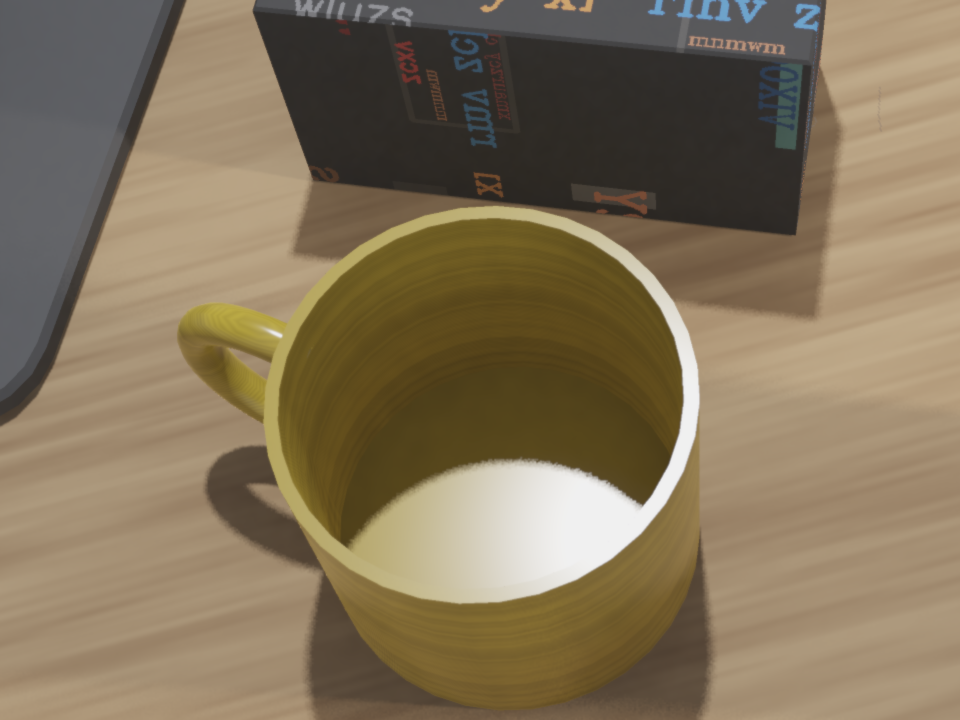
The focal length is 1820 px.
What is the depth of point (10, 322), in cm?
48.3
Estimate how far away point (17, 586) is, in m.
0.460
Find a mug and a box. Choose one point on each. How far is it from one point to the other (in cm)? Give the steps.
Mug: at (482, 448), depth ≈ 45.8 cm
Box: at (559, 101), depth ≈ 44.4 cm
Gap in the image plane ≈ 8.8 cm
Depth gap = 45.8 - 44.4 = 1.4 cm
Distance = √(gap in the image plane² + depth gap²) = √(8.8² + 1.4²) = 8.9 cm
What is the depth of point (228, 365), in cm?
43.8
